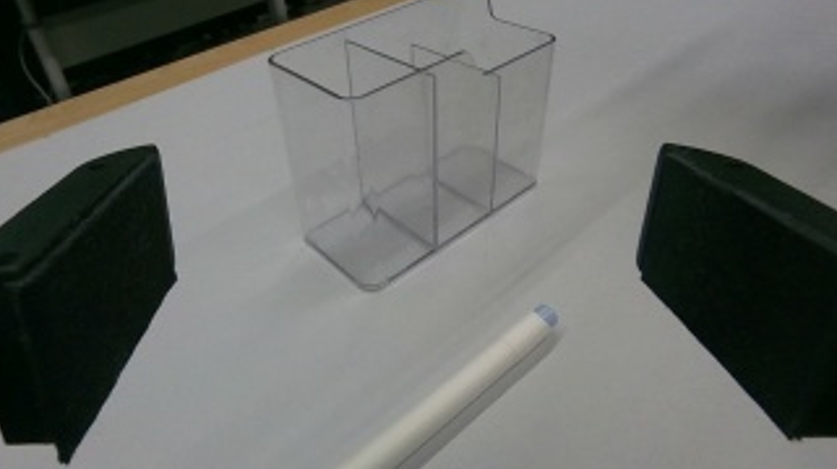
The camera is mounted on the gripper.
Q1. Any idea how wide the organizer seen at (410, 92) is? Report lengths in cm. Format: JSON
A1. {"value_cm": 13.0}

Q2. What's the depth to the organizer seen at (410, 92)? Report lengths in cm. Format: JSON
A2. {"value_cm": 22.7}

